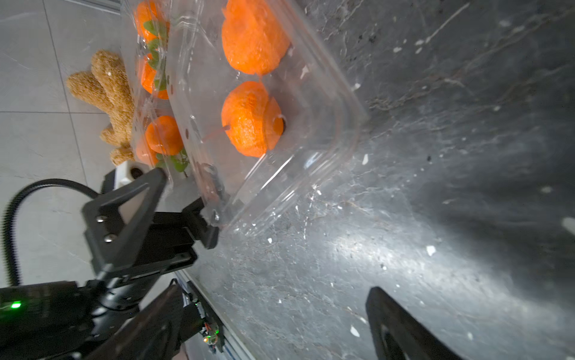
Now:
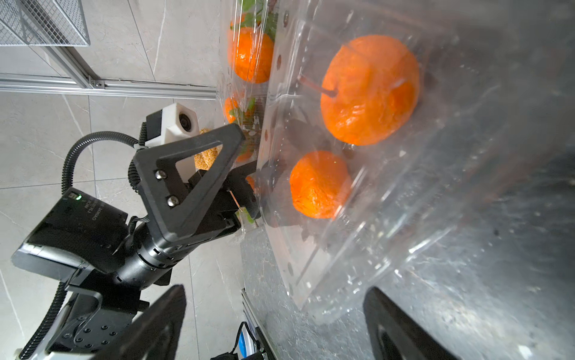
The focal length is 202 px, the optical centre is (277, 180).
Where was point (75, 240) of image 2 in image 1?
moved
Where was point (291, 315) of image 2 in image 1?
[227, 262]
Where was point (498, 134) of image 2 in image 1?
[447, 64]
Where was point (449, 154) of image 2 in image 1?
[401, 85]
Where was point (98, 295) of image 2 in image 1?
moved
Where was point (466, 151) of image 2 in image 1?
[417, 82]
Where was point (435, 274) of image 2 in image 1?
[372, 201]
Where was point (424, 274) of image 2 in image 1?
[362, 202]
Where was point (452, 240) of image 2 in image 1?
[390, 169]
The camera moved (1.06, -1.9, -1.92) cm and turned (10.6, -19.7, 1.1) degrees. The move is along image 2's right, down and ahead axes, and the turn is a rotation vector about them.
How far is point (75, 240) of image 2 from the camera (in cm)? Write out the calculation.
Same point in image 1: it moved, so can't triangulate
Estimated depth ≈ 16.1 cm
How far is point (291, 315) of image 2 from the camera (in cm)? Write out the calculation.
Same point in image 1: (227, 262)
Lens distortion: small, but non-square pixels can throw off triangulation
Estimated depth ≈ 34.0 cm
